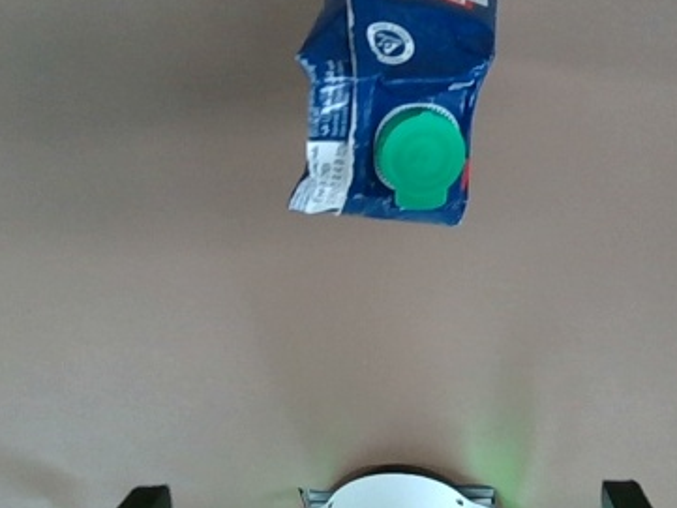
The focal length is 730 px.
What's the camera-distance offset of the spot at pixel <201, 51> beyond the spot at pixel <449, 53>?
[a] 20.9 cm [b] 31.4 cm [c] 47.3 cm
[a]

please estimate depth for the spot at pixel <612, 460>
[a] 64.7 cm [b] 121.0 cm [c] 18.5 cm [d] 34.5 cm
[a]

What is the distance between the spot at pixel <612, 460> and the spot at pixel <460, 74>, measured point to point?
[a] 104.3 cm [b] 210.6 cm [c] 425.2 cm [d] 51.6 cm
[d]

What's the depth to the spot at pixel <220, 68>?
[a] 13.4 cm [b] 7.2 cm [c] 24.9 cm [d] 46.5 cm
[d]

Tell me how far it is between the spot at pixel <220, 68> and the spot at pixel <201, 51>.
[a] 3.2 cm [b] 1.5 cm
[b]

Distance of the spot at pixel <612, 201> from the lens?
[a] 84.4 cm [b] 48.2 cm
[b]

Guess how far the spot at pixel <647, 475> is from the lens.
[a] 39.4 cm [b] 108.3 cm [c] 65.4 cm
[c]

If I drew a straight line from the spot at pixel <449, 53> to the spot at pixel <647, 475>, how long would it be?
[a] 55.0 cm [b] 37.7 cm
[a]

